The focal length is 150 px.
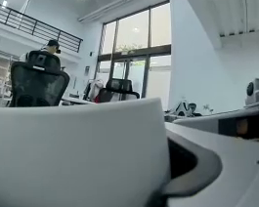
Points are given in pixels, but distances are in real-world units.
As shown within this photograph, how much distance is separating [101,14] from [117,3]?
1062 millimetres

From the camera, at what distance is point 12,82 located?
967 millimetres

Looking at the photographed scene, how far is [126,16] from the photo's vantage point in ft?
17.542

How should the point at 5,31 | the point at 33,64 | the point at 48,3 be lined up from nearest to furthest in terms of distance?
the point at 33,64 < the point at 5,31 < the point at 48,3

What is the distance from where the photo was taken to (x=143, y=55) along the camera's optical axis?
4.818 meters

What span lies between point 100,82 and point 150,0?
349.1 centimetres

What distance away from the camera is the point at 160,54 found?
4512 millimetres

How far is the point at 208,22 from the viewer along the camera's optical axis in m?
2.412

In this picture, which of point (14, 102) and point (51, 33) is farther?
point (51, 33)

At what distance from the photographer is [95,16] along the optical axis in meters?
5.494

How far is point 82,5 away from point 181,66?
205.39 inches

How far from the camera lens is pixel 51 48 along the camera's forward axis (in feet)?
5.869

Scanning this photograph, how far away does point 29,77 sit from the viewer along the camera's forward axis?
1002 millimetres

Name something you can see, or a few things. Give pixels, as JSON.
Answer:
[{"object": "mug", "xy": [72, 176]}]

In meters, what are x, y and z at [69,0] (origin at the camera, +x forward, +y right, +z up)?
(5.169, -2.465, 4.602)

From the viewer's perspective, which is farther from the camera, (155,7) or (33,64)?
(155,7)

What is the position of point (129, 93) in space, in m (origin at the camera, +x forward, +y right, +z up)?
(1.808, 0.002, 0.118)

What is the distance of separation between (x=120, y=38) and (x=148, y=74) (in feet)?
6.337
